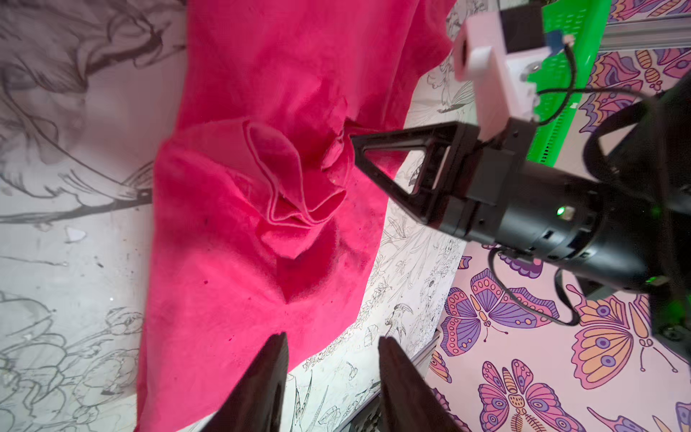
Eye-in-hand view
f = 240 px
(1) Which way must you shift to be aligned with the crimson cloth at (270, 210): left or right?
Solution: Left.
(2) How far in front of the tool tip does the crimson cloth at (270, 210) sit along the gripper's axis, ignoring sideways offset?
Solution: Around 5.1 centimeters.
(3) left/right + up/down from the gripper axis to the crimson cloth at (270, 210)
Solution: 3.4 centimeters left, 3.1 centimeters up.
